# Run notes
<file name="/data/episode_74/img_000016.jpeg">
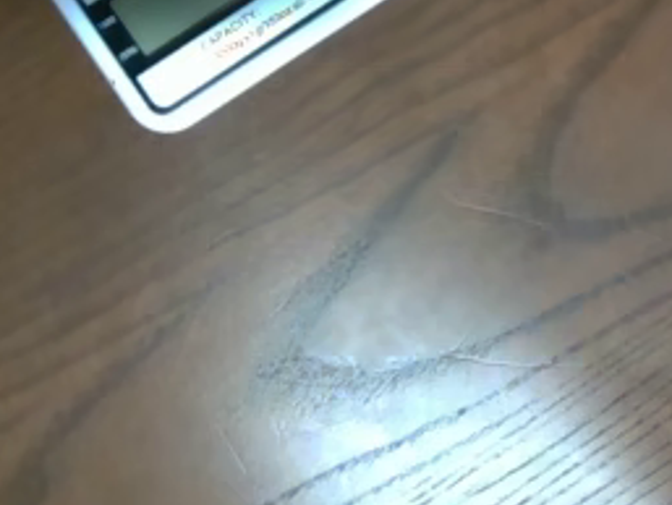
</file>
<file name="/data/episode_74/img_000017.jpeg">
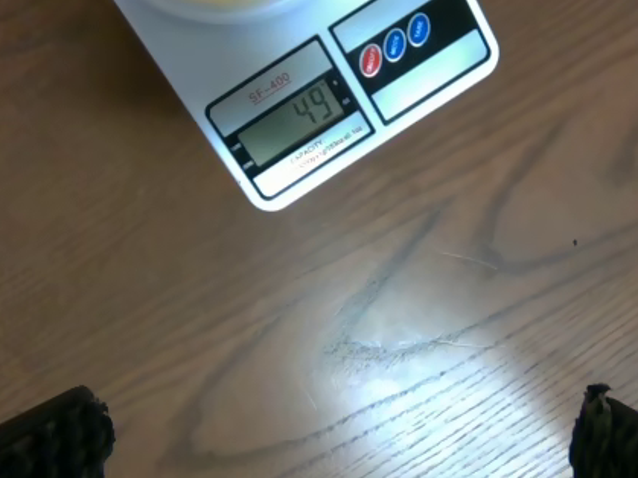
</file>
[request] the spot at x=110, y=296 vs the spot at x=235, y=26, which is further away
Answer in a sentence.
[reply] The spot at x=110, y=296, it's more distant.
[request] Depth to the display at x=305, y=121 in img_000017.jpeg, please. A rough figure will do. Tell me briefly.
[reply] Approximately 25 cm.
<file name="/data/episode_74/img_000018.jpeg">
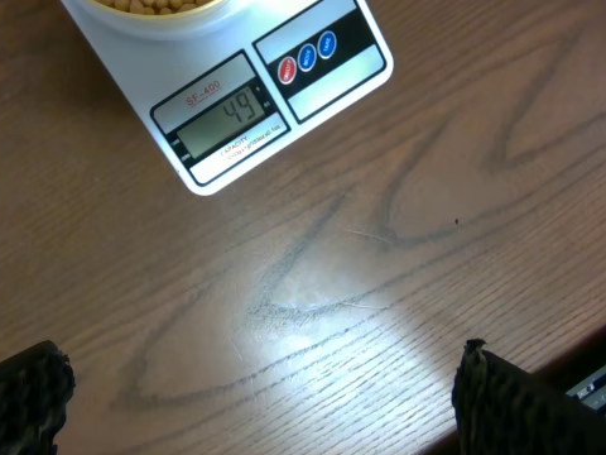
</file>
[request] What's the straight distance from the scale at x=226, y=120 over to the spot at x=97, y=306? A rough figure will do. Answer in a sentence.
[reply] It's about 15 cm.
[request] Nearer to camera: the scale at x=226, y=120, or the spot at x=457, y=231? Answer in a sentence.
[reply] The scale at x=226, y=120 is in front.
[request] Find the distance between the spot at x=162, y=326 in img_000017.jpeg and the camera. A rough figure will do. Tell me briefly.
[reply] Roughly 28 cm.
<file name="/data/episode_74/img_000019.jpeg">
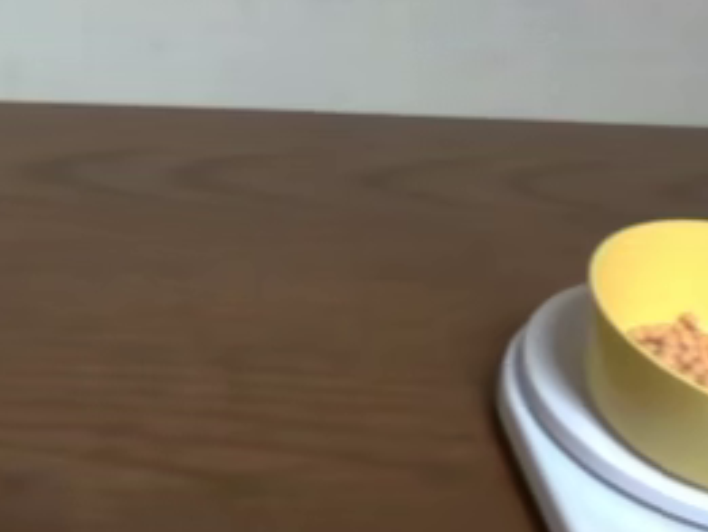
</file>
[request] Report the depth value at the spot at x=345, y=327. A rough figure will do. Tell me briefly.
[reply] 42 cm.
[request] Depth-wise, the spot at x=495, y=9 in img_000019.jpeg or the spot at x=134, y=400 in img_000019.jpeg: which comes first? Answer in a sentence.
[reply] The closer one is the spot at x=134, y=400 in img_000019.jpeg.
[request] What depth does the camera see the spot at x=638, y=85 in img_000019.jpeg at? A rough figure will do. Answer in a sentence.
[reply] I'd say 68 cm.
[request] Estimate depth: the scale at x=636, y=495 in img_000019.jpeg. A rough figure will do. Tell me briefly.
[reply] Roughly 31 cm from the viewpoint.
